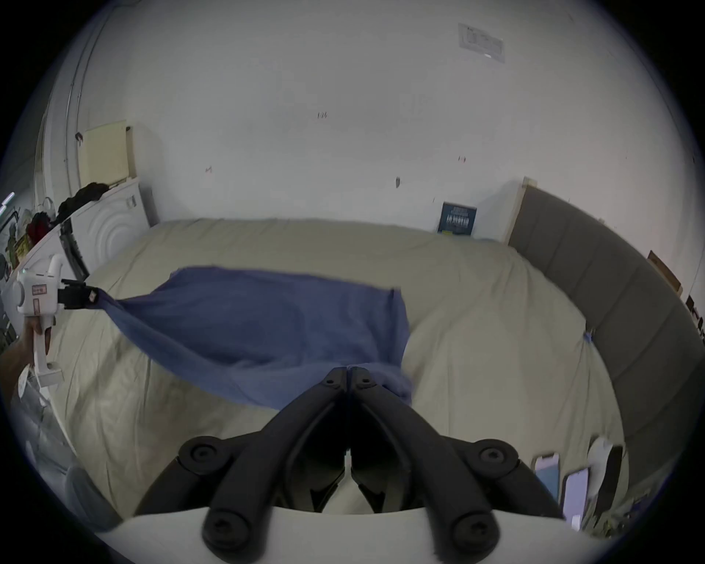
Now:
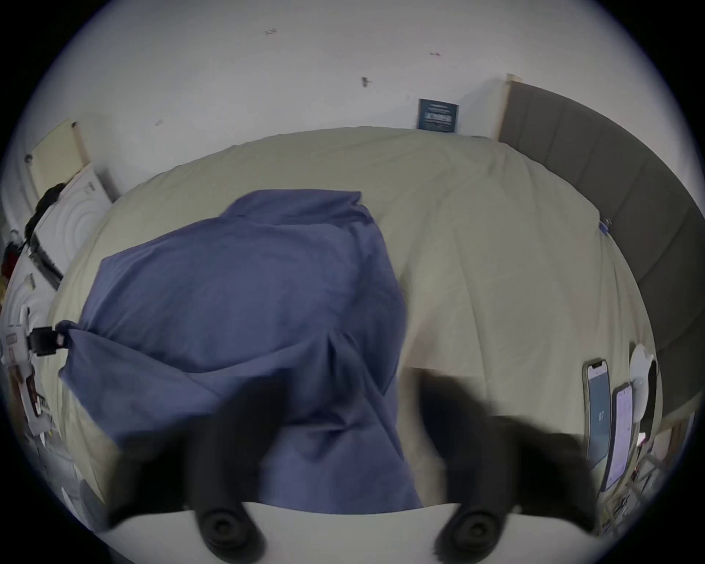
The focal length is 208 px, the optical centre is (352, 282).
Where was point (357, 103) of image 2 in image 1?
[389, 201]
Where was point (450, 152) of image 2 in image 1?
[462, 270]
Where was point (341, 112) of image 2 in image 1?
[374, 207]
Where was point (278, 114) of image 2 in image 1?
[319, 198]
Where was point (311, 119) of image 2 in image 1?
[348, 209]
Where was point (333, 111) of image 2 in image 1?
[368, 205]
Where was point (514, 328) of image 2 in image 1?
[478, 434]
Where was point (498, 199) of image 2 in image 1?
[493, 324]
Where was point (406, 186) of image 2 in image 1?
[420, 313]
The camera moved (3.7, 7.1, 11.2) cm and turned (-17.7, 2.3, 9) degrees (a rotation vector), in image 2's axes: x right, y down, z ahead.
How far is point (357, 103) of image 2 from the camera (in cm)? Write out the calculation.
Same point in image 1: (389, 201)
Lens distortion: too large to triangulate
Depth ≈ 63.5 cm
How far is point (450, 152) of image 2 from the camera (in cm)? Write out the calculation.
Same point in image 1: (462, 270)
Lens distortion: too large to triangulate
Depth ≈ 42.9 cm
